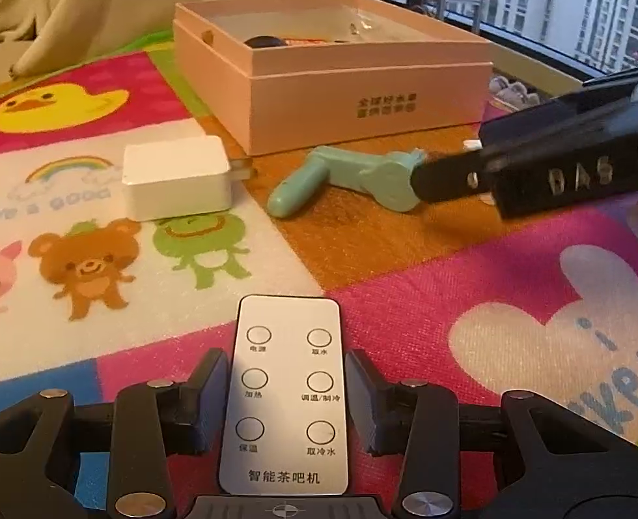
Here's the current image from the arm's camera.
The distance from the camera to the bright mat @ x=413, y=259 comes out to 229 mm.
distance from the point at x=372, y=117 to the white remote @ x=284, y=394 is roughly 224 mm
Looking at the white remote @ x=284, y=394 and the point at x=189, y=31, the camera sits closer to the white remote @ x=284, y=394.
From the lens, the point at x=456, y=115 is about 353 mm away.
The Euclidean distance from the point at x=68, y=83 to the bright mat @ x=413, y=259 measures 374 mm.
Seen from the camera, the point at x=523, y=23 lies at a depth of 2385 mm.
